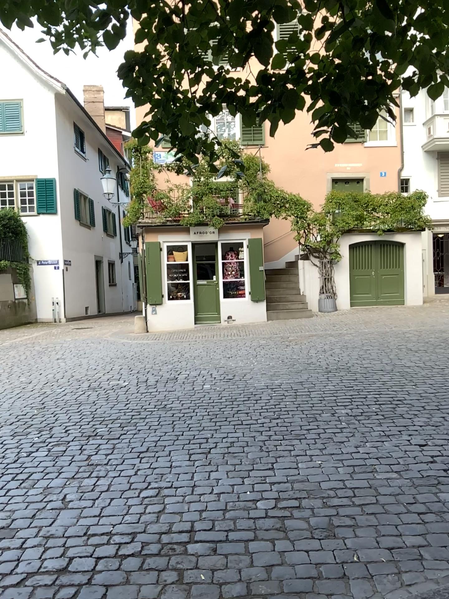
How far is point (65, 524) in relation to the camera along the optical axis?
10.4 ft

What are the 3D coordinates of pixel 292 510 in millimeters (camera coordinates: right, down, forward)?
(431, 1368, 3213)

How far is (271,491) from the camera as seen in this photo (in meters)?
3.49

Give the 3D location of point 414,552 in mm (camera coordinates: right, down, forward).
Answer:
(1008, 1360, 2666)

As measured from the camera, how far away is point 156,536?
2969mm

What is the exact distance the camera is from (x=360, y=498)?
3314 millimetres

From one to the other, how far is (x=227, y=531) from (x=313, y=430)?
5.92ft

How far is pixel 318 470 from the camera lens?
3.79m

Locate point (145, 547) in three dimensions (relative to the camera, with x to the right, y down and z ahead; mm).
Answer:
(-460, 1426, 2848)

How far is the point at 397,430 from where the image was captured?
14.6 feet

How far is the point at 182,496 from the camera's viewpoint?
11.4 ft

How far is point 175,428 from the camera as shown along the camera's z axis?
194 inches

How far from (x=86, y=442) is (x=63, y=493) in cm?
109

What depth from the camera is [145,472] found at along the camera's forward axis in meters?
3.90
